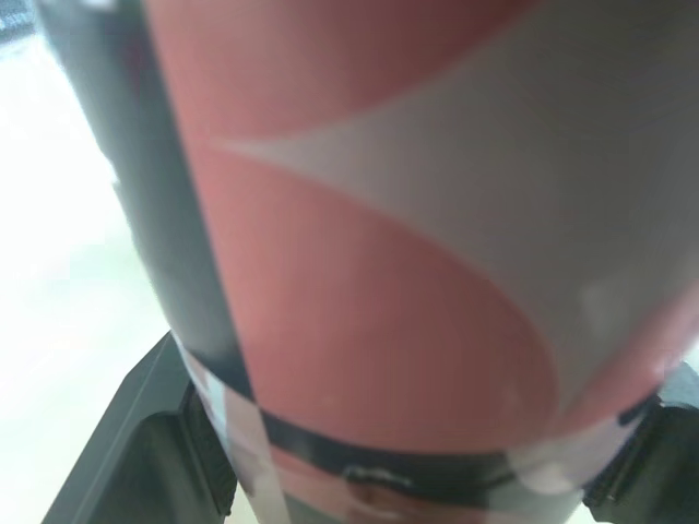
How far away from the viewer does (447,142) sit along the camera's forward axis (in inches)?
1.54

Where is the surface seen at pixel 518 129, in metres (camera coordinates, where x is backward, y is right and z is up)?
(-0.038, 0.015, 0.012)

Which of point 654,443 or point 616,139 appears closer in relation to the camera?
point 616,139

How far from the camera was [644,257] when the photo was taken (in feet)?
0.148

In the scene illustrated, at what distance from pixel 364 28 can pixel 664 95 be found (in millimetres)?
27

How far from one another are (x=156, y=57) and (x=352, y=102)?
0.019m

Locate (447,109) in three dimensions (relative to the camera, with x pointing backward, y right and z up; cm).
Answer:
(-3.8, 0.9, 1.3)

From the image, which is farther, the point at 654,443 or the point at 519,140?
the point at 654,443

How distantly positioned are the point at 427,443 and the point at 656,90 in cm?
4.5

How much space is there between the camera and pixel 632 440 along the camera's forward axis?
6.2 cm

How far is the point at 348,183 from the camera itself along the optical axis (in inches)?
1.63

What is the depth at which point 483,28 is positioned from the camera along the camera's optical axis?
0.035m

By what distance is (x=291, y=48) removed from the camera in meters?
0.037

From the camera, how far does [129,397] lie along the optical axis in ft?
0.204

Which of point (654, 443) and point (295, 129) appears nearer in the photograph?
point (295, 129)

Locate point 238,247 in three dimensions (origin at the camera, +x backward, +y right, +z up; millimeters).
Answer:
(-46, -12, 2)

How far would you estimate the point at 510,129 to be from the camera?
3.8 centimetres

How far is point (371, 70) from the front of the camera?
0.037 meters

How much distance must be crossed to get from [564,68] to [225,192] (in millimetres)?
33
